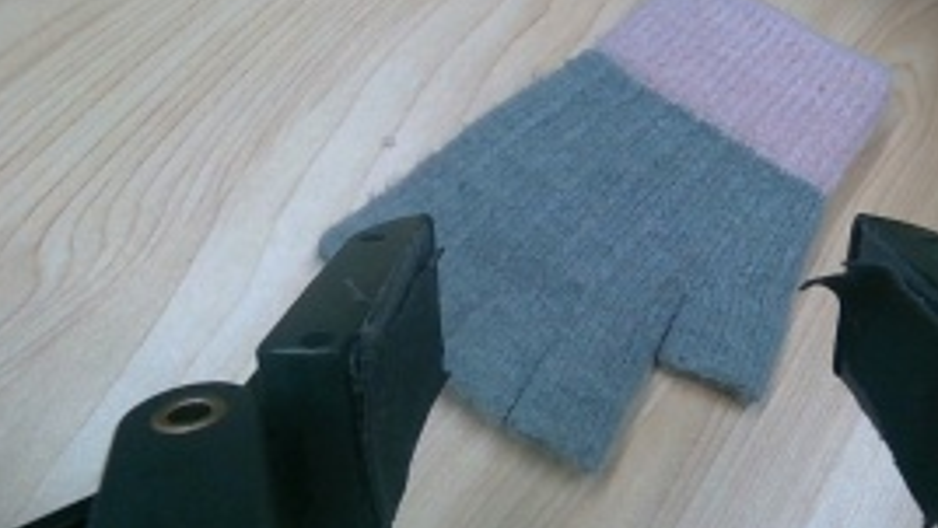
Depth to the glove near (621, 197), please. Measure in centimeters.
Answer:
20.5 centimeters
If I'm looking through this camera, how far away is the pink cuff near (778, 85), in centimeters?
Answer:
22.3 centimeters
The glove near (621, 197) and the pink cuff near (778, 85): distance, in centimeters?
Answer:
6.1 centimeters
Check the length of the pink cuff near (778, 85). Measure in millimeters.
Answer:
78 millimeters
